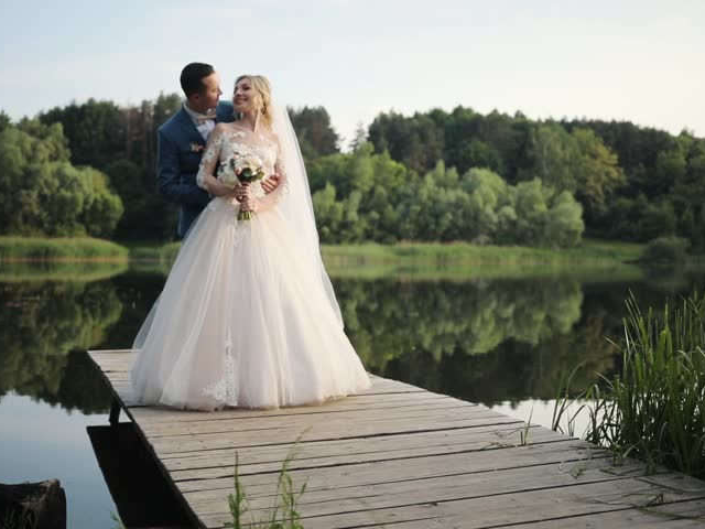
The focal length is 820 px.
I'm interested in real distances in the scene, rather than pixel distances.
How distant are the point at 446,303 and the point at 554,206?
40807 millimetres

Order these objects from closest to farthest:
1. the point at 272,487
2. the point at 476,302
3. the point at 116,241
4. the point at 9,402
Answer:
1. the point at 272,487
2. the point at 9,402
3. the point at 476,302
4. the point at 116,241

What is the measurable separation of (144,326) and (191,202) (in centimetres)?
98

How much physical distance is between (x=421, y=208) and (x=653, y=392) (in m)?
51.7

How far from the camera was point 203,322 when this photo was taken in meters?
5.24

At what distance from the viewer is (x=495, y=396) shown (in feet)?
31.5

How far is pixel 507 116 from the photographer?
73788mm

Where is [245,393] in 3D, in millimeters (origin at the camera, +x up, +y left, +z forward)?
(-824, 684, 5209)

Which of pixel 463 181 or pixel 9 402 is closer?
pixel 9 402

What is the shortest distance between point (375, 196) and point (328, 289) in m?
50.8

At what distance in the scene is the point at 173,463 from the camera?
154 inches

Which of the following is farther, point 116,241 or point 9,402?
point 116,241

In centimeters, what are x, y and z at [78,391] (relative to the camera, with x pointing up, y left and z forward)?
(-145, 312, 931)

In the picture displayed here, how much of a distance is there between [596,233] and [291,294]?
6174 centimetres

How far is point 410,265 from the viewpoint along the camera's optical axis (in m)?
50.3

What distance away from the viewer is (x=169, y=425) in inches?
186

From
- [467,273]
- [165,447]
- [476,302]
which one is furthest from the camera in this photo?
[467,273]

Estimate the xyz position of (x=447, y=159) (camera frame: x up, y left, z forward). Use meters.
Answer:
(9.03, -8.18, 70.27)

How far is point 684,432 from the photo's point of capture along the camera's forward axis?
4161 millimetres

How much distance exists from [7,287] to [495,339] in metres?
15.6

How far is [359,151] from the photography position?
196 feet

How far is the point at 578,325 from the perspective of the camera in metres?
16.7
